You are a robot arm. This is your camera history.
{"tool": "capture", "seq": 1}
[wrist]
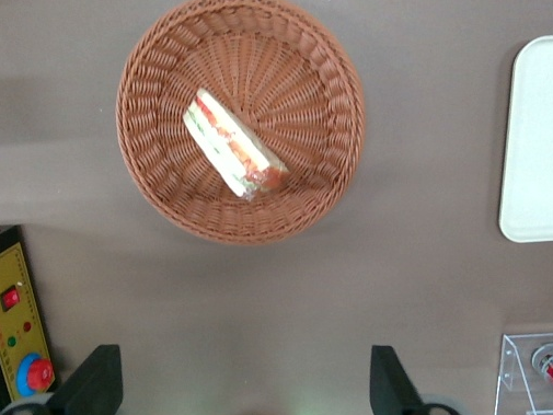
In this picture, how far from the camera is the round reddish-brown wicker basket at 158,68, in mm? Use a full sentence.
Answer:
The camera is 509 mm from the round reddish-brown wicker basket at 158,68.
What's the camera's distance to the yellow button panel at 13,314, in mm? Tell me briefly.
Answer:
Somewhere near 567 mm.
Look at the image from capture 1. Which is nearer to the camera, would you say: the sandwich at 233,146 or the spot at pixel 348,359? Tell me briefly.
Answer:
Going with the sandwich at 233,146.
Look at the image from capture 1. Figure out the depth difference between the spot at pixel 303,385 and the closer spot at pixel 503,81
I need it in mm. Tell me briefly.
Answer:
142 mm more distance.
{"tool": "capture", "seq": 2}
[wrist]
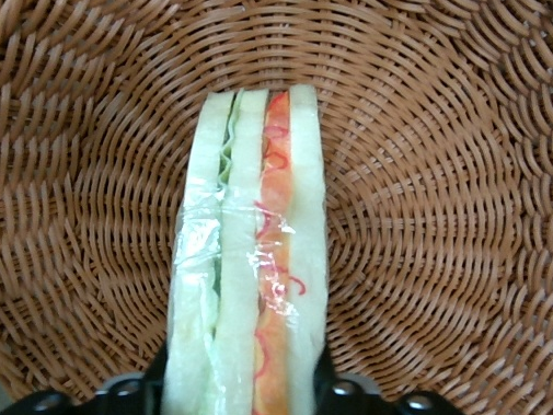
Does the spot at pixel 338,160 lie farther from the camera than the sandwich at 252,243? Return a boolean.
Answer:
True
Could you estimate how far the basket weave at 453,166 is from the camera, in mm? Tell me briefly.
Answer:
Estimated at 195 mm.
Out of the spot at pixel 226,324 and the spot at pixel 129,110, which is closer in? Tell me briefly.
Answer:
The spot at pixel 226,324 is the nearer one.
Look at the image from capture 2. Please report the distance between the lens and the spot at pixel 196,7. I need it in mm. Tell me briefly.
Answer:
Somewhere near 190 mm.
